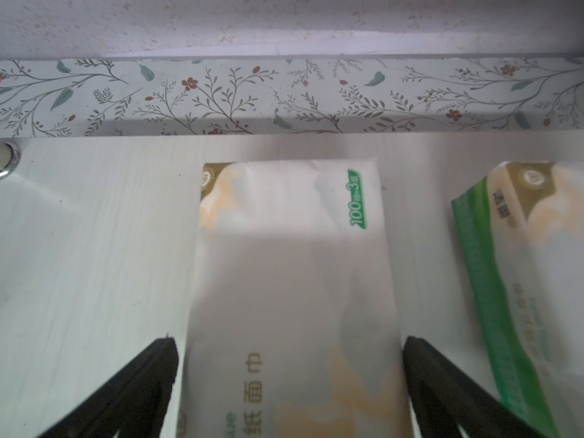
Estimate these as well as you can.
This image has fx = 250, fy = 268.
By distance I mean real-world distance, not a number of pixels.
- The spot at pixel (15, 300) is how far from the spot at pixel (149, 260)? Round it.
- 0.09 m
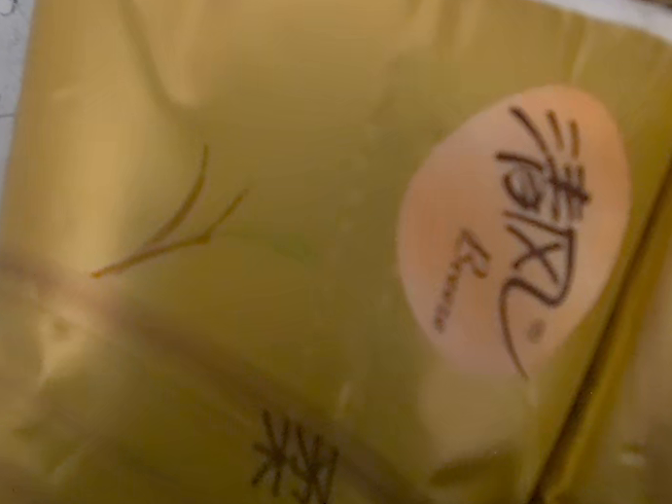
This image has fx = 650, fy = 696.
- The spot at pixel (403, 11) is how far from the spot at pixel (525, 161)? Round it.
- 0.02 m
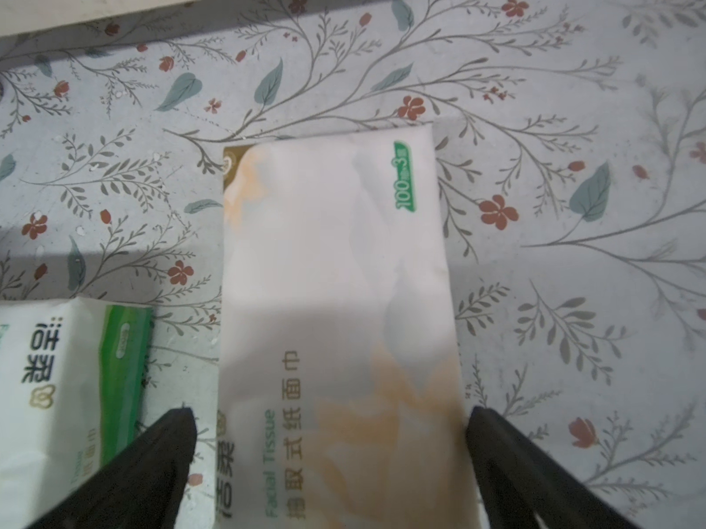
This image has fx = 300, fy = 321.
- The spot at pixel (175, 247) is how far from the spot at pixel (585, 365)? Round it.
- 0.23 m
